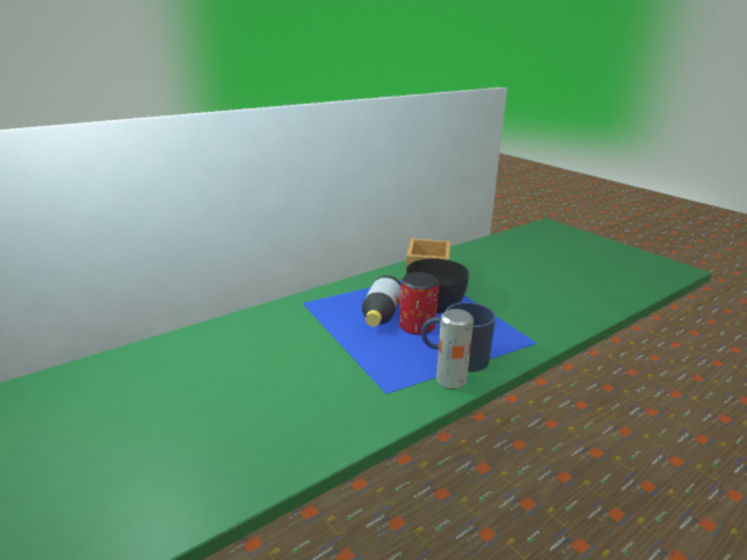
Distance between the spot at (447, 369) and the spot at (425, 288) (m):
0.190
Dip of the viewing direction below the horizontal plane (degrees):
26
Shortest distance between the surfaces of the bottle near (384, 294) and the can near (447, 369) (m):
0.170
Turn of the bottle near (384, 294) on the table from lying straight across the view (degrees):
76
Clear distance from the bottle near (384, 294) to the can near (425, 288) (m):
0.011
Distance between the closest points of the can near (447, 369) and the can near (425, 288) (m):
0.131
